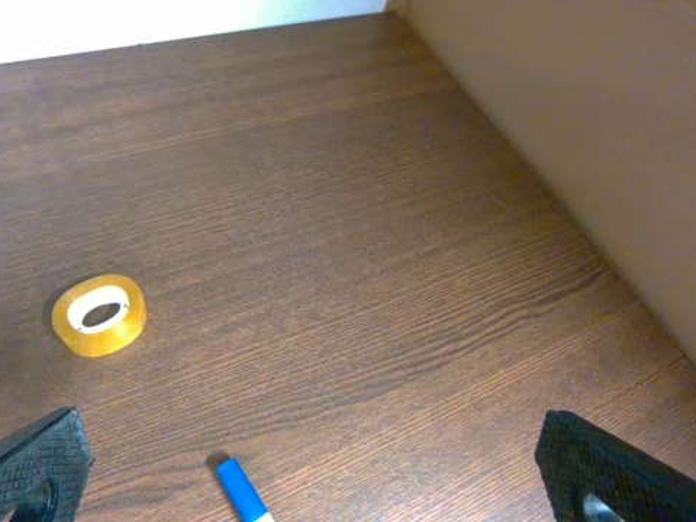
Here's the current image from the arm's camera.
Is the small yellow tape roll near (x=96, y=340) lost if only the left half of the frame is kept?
no

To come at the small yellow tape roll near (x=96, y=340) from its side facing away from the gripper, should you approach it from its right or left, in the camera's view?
left

